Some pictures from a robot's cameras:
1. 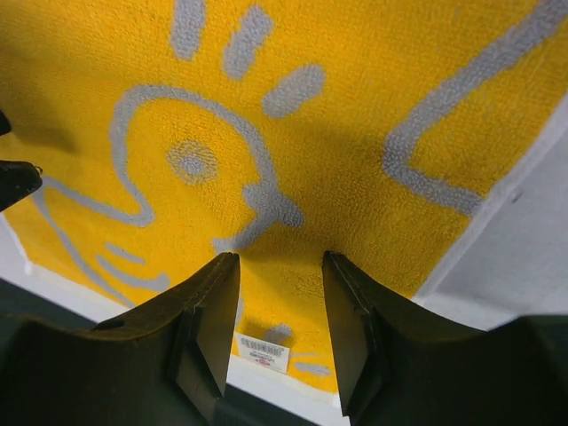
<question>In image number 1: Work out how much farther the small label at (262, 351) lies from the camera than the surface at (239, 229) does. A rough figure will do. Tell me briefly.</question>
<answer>Something like 2 inches.</answer>
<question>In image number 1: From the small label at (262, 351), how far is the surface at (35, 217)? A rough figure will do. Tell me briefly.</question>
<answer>Best guess: 6 inches.</answer>
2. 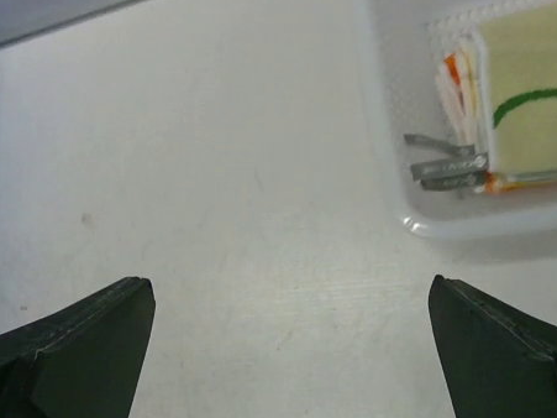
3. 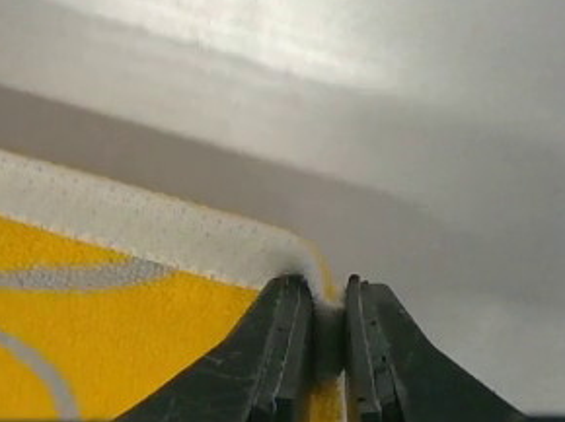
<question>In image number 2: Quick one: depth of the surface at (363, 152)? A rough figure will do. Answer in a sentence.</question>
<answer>The surface at (363, 152) sits about 18 inches away.</answer>
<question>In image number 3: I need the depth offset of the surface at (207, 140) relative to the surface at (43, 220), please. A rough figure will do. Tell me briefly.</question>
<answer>By about 1 inch.</answer>
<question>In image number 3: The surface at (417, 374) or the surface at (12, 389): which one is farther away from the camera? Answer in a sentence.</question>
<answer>The surface at (12, 389) lies farther out.</answer>
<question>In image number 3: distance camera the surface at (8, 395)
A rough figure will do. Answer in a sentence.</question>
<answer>The camera is 7 inches from the surface at (8, 395).</answer>
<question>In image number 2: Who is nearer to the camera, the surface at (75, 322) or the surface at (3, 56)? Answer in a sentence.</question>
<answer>That's the surface at (75, 322).</answer>
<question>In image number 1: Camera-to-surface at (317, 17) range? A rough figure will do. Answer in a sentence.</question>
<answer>The depth is 4 inches.</answer>
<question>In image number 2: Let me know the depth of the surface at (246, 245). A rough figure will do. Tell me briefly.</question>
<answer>Around 19 inches.</answer>
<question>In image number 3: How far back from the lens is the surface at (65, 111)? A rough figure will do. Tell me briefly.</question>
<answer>8 inches.</answer>
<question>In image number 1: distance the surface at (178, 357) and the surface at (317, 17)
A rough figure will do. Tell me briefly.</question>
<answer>Close to 4 inches.</answer>
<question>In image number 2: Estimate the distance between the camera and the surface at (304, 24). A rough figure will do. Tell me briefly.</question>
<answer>Close to 20 inches.</answer>
